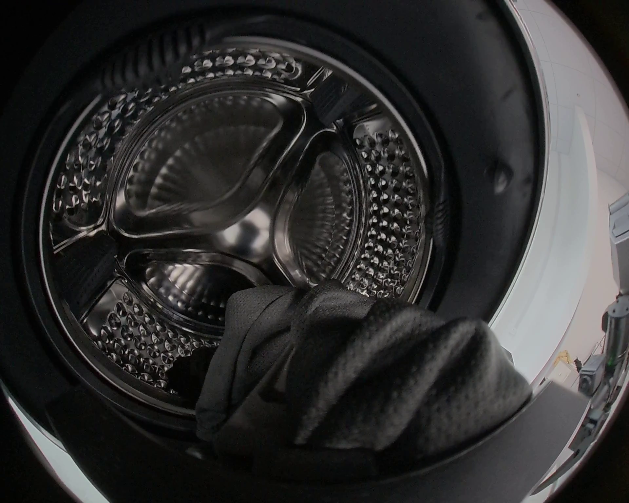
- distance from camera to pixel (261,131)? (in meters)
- 0.240 meters
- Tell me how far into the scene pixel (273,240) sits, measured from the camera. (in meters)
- 0.293 meters
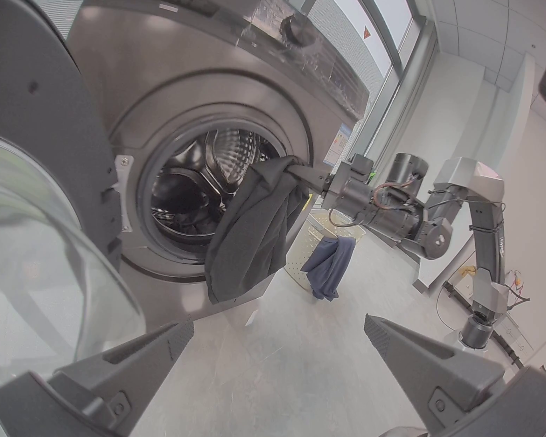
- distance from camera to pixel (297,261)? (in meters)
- 0.900 meters
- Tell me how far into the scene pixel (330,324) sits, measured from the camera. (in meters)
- 0.741 meters
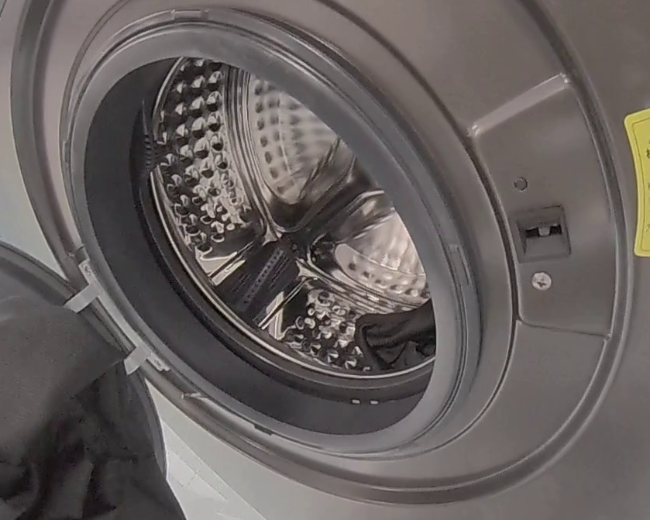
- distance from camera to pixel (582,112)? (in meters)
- 0.114 meters
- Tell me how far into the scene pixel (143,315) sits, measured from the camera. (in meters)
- 0.361 meters
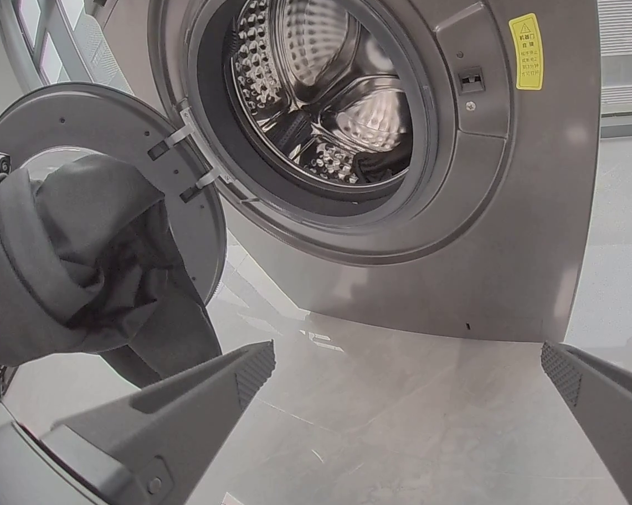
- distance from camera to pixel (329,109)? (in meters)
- 0.595 meters
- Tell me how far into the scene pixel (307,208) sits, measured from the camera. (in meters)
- 0.423 meters
